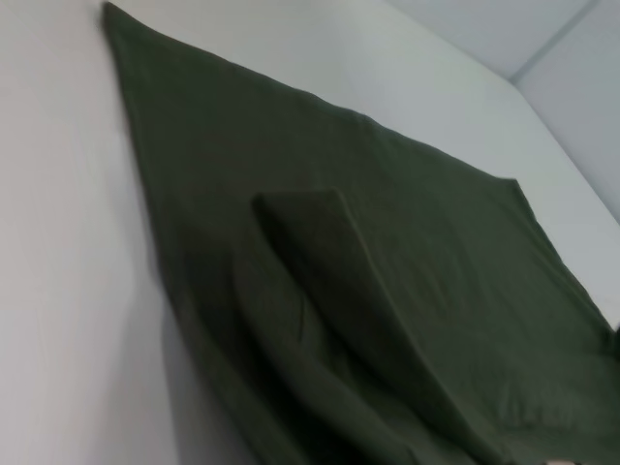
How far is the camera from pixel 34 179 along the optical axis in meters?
0.272

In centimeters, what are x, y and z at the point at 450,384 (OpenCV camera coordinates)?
(9.1, 9.1, 36.5)

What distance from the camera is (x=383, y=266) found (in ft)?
1.330

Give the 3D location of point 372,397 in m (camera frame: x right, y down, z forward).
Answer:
(0.036, 0.085, 0.310)

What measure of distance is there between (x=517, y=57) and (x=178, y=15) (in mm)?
823

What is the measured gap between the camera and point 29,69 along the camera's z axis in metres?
0.319

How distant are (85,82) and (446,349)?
275 mm

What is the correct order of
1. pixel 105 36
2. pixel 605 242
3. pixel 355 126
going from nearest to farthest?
pixel 105 36
pixel 355 126
pixel 605 242

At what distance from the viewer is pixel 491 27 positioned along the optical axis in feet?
3.387

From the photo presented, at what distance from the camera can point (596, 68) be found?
3.337ft

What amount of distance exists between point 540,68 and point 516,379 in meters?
0.850

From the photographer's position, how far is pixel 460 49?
104.9 centimetres

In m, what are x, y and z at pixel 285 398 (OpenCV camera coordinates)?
(-0.008, 0.076, 0.276)

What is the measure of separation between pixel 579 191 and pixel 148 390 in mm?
846

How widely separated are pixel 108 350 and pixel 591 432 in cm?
36.1

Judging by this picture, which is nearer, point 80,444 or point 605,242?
point 80,444

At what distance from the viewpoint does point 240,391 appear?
258 millimetres

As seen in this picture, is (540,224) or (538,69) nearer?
(540,224)

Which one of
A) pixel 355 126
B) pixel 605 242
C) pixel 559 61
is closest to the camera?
pixel 355 126

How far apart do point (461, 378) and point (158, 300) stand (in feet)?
0.682

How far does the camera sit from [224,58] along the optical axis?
1.519ft

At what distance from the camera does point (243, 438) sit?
0.251 meters

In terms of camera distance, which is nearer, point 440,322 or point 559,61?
point 440,322
